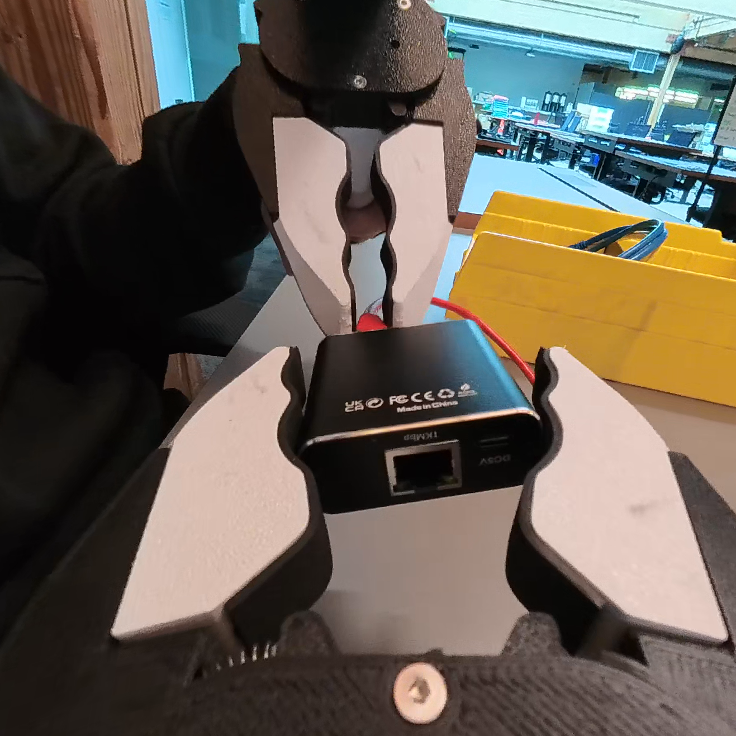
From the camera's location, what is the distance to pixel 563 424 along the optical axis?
3.58 inches

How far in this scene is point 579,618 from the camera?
6.2 cm

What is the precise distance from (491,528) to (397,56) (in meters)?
0.212

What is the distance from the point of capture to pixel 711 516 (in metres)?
0.068

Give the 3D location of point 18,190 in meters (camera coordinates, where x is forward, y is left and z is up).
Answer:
(0.307, 0.208, 0.107)

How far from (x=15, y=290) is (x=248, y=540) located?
0.253 metres

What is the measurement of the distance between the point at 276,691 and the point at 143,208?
291 millimetres

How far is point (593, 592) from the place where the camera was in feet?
0.196

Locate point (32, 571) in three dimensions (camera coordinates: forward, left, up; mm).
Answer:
(210, 140, -88)

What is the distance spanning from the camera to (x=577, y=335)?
338 mm

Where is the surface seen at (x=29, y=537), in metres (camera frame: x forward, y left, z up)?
(0.213, 0.143, -0.074)

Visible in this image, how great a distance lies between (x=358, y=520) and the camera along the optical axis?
22.0 cm

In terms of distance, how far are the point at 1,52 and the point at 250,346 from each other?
0.656 meters

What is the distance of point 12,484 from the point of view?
0.705 feet

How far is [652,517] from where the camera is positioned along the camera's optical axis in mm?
69

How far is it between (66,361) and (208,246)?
0.349ft

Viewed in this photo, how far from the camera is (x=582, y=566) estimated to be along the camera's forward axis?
0.207ft
